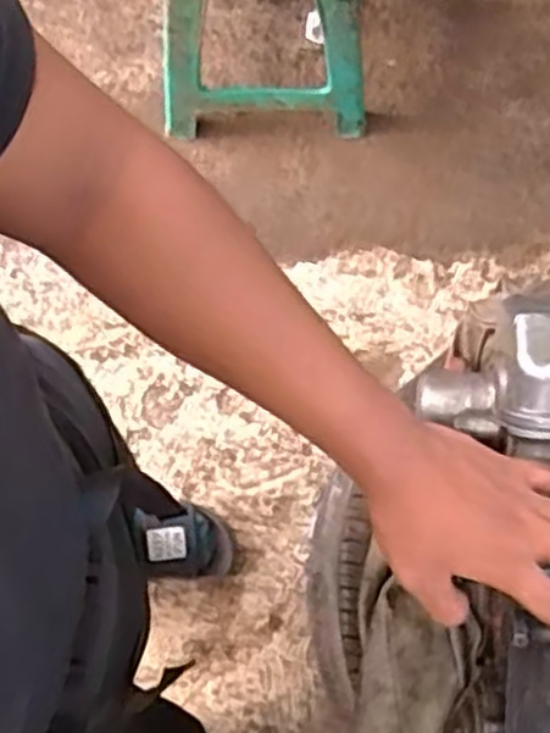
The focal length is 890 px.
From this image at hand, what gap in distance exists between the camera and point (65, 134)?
1.214ft

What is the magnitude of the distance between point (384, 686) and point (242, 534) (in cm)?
61.7

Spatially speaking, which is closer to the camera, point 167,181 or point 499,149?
point 167,181

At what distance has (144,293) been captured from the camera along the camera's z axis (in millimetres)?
434

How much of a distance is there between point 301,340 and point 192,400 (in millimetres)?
930

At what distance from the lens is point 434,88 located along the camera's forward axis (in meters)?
1.44

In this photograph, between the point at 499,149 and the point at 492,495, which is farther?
the point at 499,149

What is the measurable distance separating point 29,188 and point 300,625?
103.5cm

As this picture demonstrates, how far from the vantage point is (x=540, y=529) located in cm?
48.5

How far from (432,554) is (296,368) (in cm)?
12.6

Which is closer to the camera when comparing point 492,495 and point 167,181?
point 167,181

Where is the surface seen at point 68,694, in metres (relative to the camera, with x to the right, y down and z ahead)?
(-0.093, 0.147, 0.415)

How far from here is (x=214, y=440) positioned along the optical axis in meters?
1.36

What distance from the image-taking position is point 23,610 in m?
0.35

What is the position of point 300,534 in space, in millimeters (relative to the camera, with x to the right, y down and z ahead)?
(38, 245, 1323)

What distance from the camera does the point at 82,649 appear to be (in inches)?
16.63

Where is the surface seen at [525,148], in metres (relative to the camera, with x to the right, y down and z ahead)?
(0.406, -0.354, 1.404)

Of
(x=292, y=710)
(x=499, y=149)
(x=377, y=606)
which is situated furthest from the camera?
(x=499, y=149)

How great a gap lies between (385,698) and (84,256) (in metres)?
0.47

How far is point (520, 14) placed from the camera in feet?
4.68

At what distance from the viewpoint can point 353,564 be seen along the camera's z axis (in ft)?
2.69

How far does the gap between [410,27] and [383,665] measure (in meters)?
1.09

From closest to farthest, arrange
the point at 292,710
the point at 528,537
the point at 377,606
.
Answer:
the point at 528,537
the point at 377,606
the point at 292,710
